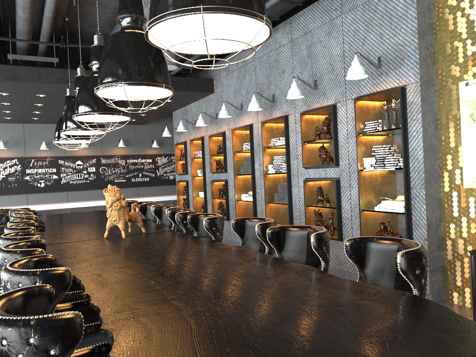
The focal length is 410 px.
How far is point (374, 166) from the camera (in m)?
4.992
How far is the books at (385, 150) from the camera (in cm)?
493.4
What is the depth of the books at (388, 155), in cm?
494.0
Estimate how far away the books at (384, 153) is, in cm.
492.2
